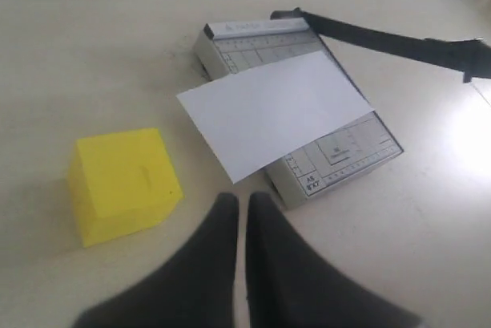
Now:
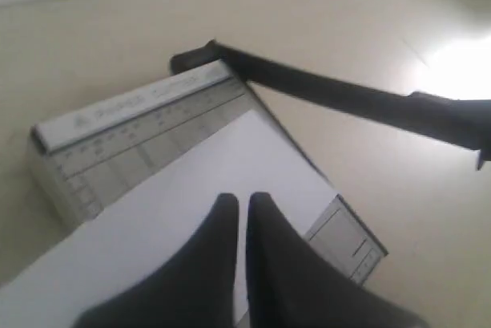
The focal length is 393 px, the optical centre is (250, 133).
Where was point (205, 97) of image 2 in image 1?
[293, 36]
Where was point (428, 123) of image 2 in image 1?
[433, 52]
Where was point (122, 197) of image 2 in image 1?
[246, 71]
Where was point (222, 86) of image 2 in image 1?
[303, 33]
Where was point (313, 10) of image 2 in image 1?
[368, 9]
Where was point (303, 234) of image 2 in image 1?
[346, 121]
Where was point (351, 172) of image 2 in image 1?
[381, 110]
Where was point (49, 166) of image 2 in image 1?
[213, 45]
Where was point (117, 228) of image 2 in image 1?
[243, 84]
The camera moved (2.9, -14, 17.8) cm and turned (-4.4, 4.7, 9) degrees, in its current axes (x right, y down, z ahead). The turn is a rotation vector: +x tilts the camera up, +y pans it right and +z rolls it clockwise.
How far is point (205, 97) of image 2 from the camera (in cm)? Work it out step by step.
In image 1: (293, 36)
Lens distortion: small
Without the rotation = (293, 36) rotated by (4.4, -4.7, -9) degrees = (243, 1)
Shift in y = 1 - 97 = -96 px
Pixels from centre = 1 - 133 = -132 px
Depth = (focal length * move down - pixels from centre * move ahead) / shift = (393 * (-14) - (-132) * 17.8) / (-96) = (-5502 - (-2349.6)) / (-96) = -3152.4 / (-96) = 32.8 cm
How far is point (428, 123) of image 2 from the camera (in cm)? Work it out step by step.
In image 1: (433, 52)
Lens distortion: small
Without the rotation = (433, 52) rotated by (4.4, -4.7, -9) degrees = (382, -2)
Shift in y = -2 - 123 = -125 px
Pixels from centre = -2 - 133 = -135 px
Depth = (focal length * move down - pixels from centre * move ahead) / shift = (393 * (-14) - (-135) * 17.8) / (-125) = (-5502 - (-2403)) / (-125) = -3099 / (-125) = 24.8 cm
